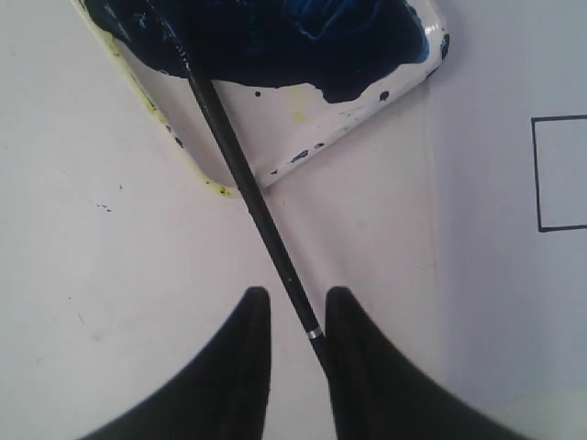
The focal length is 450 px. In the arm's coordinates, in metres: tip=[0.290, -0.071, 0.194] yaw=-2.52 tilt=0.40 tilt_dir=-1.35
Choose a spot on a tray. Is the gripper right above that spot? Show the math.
Tray: pixel (292, 101)
Going straight down, the gripper lands at: (250, 250)
Error right in the image ≈ 0.027 m
Error up in the image ≈ 0.098 m
Image right, in the arm's axes = (cos(yaw), sin(yaw)) = (cos(-2.52), sin(-2.52)) = (-0.813, -0.582)
Image up, in the arm's axes = (-sin(yaw), cos(yaw)) = (0.582, -0.813)
Move = error right × image right + error up × image up = 0.027 × (-0.813, -0.582) + 0.098 × (0.582, -0.813) = (0.035, -0.095) m
New position = tip + move = (0.290, -0.071) + (0.035, -0.095) = (0.325, -0.166) m
Length of the move = √(0.035² + (-0.095)²) = 0.101 m
Lined up (within 0.02 m)? 0.101 ≥ 0.02, so no
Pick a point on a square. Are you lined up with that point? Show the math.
Square: pixel (559, 137)
Going straight down, the gripper lands at: (250, 250)
Error right in the image ≈ 0.219 m
Error up in the image ≈ 0.078 m
Image right, in the arm's axes = (cos(yaw), sin(yaw)) = (cos(-2.52), sin(-2.52)) = (-0.813, -0.582)
Image up, in the arm's axes = (-sin(yaw), cos(yaw)) = (0.582, -0.813)
Move = error right × image right + error up × image up = 0.219 × (-0.813, -0.582) + 0.078 × (0.582, -0.813) = (-0.133, -0.191) m
New position = tip + move = (0.290, -0.071) + (-0.133, -0.191) = (0.157, -0.262) m
Length of the move = √((-0.133)² + (-0.191)²) = 0.233 m
Lined up (within 0.02 m)? 0.233 ≥ 0.02, so no
